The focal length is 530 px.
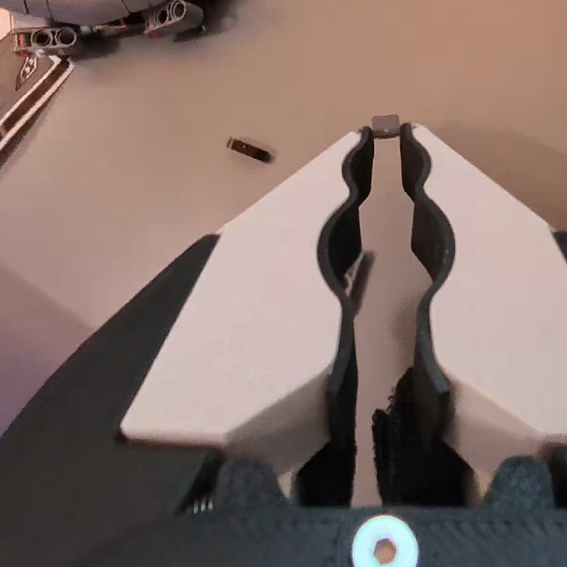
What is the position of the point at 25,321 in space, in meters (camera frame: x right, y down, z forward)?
(-0.091, 0.009, 0.223)

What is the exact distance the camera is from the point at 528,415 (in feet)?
0.211

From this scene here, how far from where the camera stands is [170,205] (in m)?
0.200

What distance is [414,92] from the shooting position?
0.545 ft

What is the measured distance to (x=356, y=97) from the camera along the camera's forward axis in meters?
0.173

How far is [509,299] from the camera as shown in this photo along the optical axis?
0.254 ft

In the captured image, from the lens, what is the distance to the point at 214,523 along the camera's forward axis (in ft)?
0.193

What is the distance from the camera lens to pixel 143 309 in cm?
8.8

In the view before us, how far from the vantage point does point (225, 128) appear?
0.628 ft

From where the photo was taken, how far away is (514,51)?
0.502ft
